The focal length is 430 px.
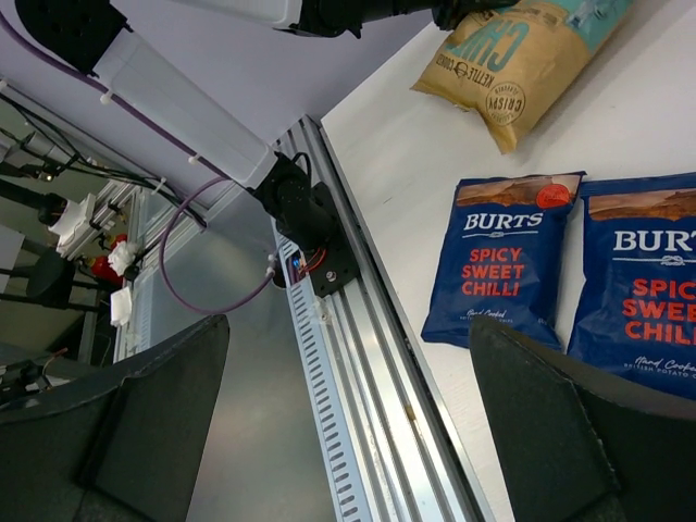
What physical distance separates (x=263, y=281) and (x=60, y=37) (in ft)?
1.231

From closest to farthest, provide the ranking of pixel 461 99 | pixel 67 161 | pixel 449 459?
1. pixel 449 459
2. pixel 461 99
3. pixel 67 161

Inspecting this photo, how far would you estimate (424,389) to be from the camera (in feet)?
1.415

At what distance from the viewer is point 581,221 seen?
0.397 m

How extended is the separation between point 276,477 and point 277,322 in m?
0.200

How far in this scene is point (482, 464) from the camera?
0.363 m

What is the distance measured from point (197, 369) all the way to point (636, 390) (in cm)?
10.5

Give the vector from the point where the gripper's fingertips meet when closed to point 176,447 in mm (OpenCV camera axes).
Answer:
(-42, 26, -44)

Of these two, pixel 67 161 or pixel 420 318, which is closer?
pixel 420 318

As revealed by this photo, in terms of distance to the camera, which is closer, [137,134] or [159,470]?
[159,470]

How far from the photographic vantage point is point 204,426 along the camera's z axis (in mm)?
125

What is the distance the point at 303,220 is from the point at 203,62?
14.03 inches

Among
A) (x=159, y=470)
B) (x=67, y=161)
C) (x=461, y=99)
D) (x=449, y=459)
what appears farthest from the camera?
(x=67, y=161)

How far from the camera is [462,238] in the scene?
440 millimetres

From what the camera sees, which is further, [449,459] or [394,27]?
[394,27]

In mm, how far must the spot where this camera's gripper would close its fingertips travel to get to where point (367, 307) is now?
368

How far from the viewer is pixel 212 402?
5.20 inches

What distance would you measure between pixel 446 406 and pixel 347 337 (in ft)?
0.497

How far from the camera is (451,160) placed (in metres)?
0.534

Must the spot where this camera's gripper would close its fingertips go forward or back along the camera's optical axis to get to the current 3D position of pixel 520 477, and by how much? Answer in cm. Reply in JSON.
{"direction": "back", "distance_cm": 4.3}

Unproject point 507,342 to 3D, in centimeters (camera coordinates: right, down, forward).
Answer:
(4.2, 2.1, 11.5)

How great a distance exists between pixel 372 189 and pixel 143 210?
0.778 meters

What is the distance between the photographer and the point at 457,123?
558mm

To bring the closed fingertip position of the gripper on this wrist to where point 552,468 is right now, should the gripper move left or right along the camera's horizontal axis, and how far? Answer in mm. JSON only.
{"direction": "right", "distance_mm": 44}

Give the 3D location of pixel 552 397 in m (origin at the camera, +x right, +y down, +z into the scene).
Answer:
(0.042, 0.028, 0.089)

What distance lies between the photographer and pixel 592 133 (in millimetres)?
434

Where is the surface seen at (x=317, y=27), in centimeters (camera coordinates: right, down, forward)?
(-3.8, -25.5, 45.4)
